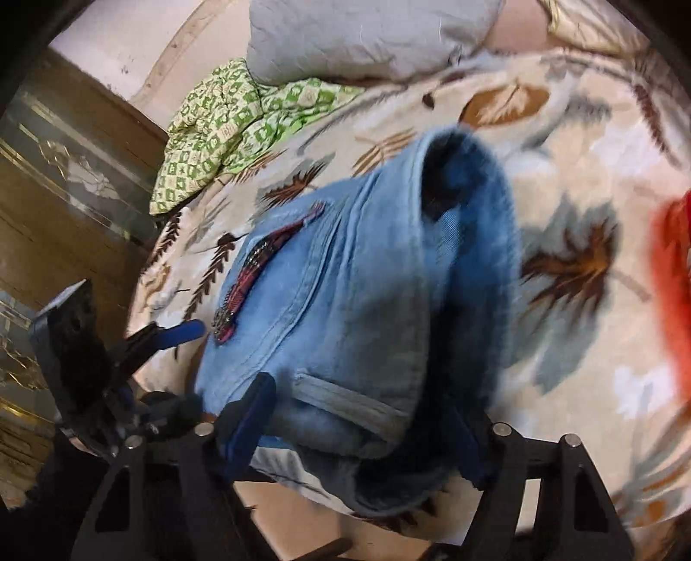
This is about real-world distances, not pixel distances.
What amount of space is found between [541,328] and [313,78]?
0.579m

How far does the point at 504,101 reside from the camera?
0.217m

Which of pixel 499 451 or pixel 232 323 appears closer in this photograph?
pixel 499 451

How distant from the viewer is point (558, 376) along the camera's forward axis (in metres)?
0.113

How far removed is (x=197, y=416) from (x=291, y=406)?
0.077 meters

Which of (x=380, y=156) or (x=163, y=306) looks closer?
(x=380, y=156)

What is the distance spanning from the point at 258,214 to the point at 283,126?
9.92 inches

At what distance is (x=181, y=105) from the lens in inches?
20.80

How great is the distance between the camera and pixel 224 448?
0.214 ft

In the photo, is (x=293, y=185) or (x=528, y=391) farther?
(x=293, y=185)

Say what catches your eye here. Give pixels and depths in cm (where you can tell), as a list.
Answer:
- wooden cabinet (56, 194)
- green patterned cloth (242, 130): 46.3 cm
- pants (354, 302)

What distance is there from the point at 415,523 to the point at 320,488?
3.20 inches

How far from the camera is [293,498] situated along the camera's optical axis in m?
0.576

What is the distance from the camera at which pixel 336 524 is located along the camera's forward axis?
493mm

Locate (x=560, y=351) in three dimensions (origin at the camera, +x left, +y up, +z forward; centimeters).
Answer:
(-12.4, -2.8, 11.8)

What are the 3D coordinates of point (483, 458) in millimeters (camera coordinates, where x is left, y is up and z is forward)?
(-40, -47, 63)

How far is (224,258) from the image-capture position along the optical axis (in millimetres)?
359

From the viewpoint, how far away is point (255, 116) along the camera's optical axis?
1.484 ft
